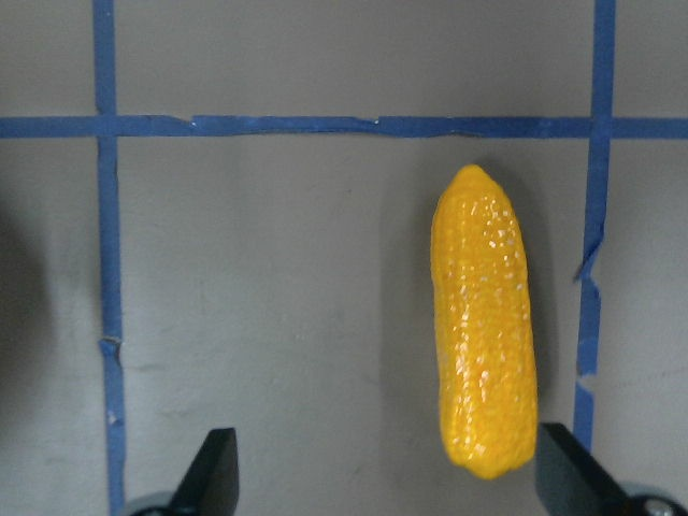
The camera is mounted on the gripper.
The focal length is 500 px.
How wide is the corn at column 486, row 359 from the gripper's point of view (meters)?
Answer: 0.039 m
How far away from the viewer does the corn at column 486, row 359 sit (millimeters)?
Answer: 205 mm
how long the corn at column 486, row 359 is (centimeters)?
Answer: 13.5 cm
